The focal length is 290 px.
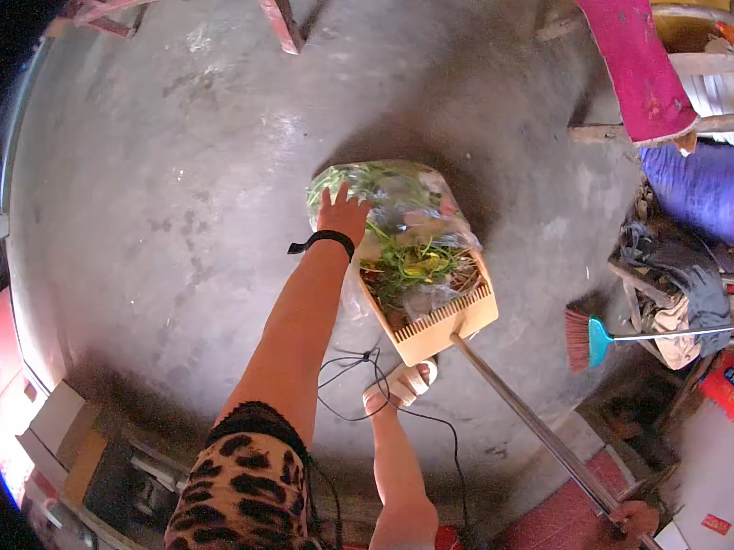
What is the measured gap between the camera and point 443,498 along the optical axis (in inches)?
41.93

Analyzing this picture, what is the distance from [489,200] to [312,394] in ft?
2.17

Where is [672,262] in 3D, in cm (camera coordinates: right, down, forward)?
(91.7, -5.4, 50.0)

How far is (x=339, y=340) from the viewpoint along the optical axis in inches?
31.59

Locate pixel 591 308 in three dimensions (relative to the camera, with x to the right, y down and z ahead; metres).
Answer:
(0.791, 0.112, 0.793)

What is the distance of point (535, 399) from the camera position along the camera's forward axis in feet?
2.87

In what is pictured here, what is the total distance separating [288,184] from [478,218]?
0.50 metres

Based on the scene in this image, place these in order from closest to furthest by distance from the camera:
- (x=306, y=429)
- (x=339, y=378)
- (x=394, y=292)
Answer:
(x=306, y=429)
(x=394, y=292)
(x=339, y=378)

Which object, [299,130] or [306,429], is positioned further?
[299,130]

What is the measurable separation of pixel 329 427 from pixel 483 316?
74.7 centimetres

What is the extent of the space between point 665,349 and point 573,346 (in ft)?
1.21

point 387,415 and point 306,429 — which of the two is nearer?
point 306,429

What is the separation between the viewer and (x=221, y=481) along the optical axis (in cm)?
13.2

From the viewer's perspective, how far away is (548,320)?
0.81 metres

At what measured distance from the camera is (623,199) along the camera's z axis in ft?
2.14

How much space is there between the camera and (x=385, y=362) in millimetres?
793

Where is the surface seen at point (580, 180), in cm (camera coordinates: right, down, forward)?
(60.9, -28.8, 63.8)

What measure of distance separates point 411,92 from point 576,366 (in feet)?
3.51

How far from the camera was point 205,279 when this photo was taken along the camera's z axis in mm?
769

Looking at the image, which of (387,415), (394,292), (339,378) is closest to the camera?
(394,292)

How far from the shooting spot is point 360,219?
0.48 metres

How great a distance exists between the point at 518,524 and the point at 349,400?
1.33 metres
